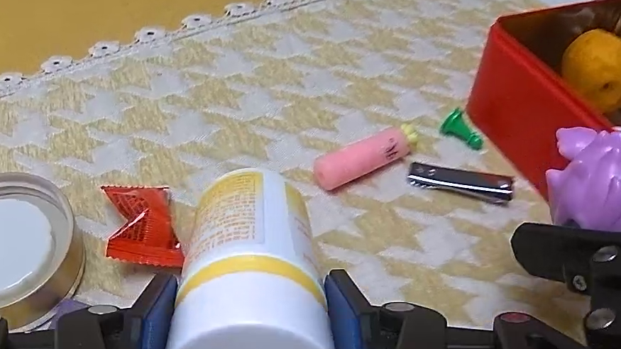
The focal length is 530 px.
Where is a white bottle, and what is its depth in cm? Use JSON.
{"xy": [248, 252], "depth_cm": 13.8}
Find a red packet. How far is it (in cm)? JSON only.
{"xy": [143, 225], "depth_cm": 22.4}
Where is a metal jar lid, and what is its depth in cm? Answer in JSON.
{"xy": [1, 245], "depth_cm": 21.4}
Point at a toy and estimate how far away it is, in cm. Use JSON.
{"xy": [611, 180], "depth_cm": 14.4}
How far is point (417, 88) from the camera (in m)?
0.33
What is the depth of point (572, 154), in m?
0.17
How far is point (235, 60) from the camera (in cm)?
34.4
